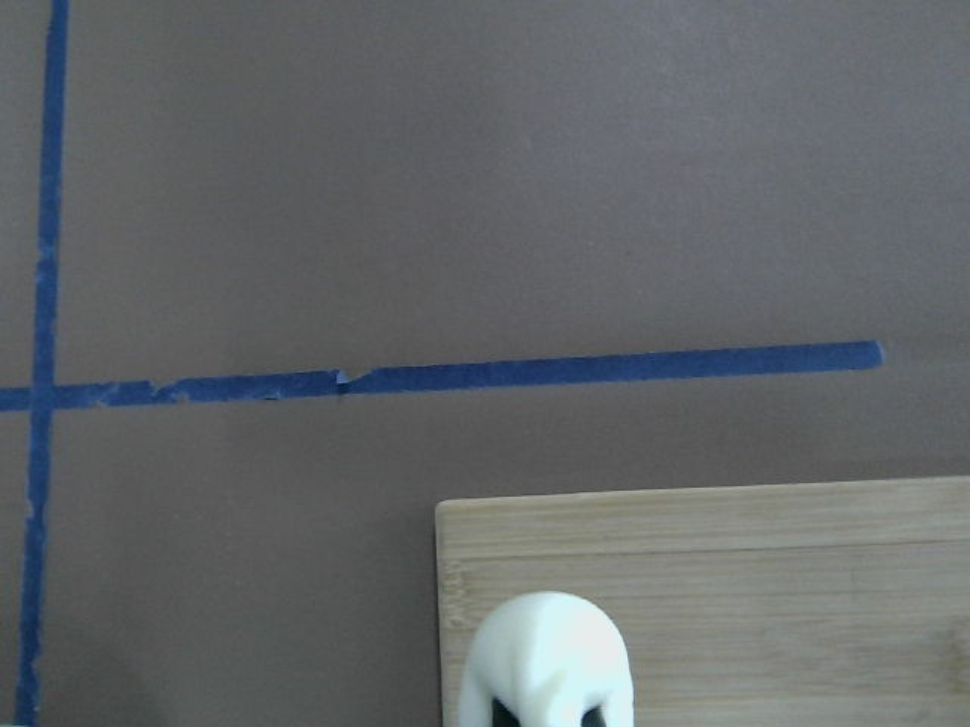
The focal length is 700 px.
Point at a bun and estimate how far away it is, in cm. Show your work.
Location: (546, 650)
Opposite edges: (466, 658), (628, 658)
Size in the image = 628 - 466 = 162 px
Real size ≈ 3.4 cm
Distance = focal length × real size / size in the image = 700 × 3.4 / 162 = 14.7 cm
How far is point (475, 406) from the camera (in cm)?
26.6
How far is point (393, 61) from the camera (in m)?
0.290
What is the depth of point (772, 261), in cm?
26.1
